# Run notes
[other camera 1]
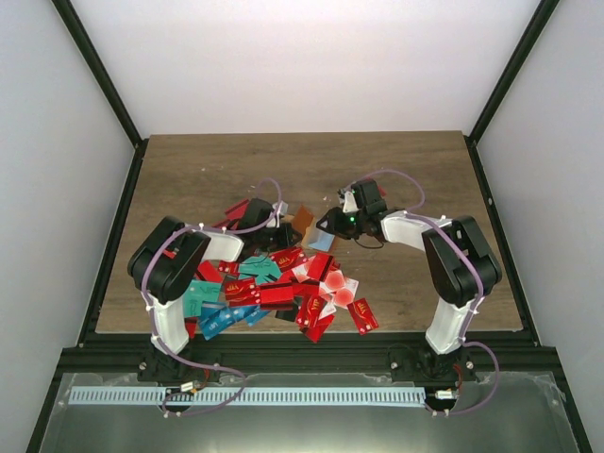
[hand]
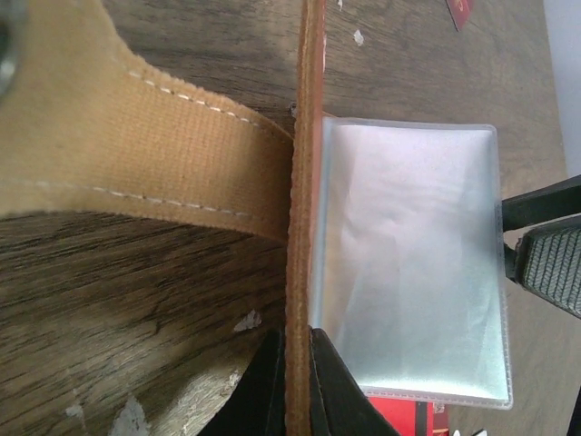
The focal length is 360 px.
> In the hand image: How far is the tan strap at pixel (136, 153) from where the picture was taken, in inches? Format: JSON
{"result_in": 3.0}
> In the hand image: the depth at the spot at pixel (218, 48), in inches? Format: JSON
{"result_in": 4.3}
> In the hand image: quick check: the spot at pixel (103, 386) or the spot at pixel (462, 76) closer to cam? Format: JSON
{"result": "spot at pixel (103, 386)"}
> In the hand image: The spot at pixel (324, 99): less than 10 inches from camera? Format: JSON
{"result": true}
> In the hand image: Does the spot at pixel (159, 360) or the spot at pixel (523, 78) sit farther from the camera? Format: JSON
{"result": "spot at pixel (523, 78)"}
